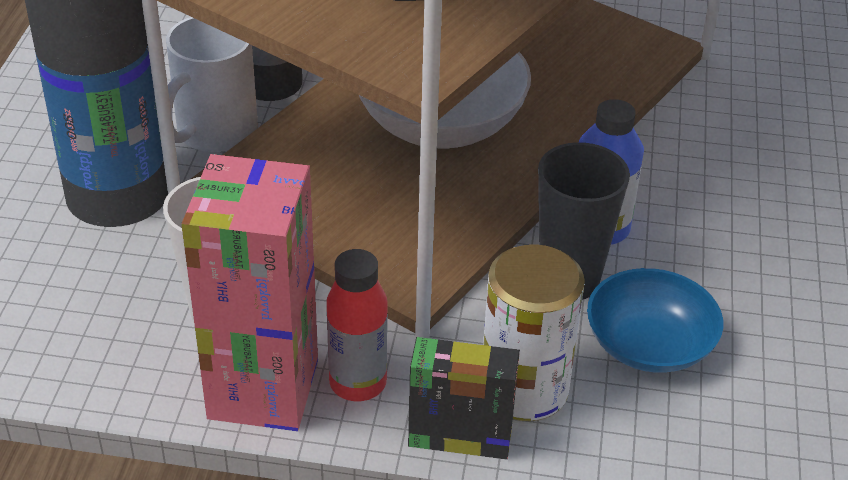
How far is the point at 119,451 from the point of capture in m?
1.01

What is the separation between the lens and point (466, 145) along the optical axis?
3.942 ft

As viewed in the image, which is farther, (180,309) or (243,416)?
(180,309)

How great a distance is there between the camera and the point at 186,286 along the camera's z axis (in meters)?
1.04

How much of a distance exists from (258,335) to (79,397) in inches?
6.78

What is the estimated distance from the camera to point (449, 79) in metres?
0.95

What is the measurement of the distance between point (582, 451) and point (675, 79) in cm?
45.7

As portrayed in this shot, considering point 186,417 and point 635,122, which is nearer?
point 186,417

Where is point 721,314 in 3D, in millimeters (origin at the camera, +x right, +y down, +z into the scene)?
(226, 57, 1055)

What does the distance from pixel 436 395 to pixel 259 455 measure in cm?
13.9

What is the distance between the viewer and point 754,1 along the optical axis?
4.682ft

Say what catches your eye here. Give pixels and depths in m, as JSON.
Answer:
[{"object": "bottle", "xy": [357, 328], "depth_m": 0.969}, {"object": "bowl", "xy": [654, 319], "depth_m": 1.085}]

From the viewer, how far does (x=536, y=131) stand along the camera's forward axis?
4.064 feet

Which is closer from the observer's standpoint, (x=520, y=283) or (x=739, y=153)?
(x=520, y=283)

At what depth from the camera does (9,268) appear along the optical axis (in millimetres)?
1116

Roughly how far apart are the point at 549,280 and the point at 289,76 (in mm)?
430

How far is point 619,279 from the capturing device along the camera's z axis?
1.08 meters

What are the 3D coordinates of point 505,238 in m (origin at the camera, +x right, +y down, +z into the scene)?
(0.067, -0.001, 1.135)
